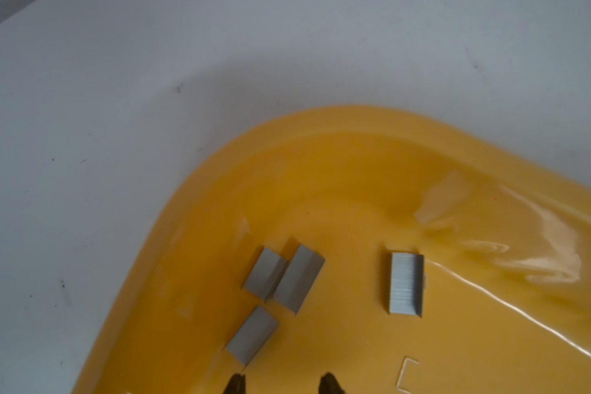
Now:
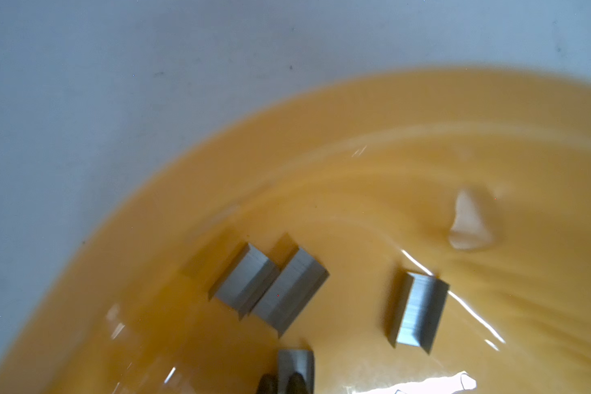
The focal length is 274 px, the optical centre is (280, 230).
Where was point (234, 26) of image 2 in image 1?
[240, 110]
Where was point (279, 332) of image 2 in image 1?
[294, 312]
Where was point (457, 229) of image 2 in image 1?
[424, 211]
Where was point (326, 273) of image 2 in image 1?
[323, 261]
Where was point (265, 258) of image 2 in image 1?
[279, 256]
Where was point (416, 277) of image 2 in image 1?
[396, 255]
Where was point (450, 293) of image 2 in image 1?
[433, 263]
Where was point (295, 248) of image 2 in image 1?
[298, 245]
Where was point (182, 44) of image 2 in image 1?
[210, 128]
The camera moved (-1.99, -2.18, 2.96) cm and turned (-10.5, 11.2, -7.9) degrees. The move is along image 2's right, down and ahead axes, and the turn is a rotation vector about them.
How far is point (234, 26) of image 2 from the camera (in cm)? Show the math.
Match in image 1: (240, 110)
Lens distortion: small, but non-square pixels can throw off triangulation
Depth ≈ 8.3 cm
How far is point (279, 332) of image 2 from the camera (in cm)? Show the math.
Match in image 1: (294, 312)
Lens distortion: small, but non-square pixels can throw off triangulation
Depth ≈ 9.2 cm
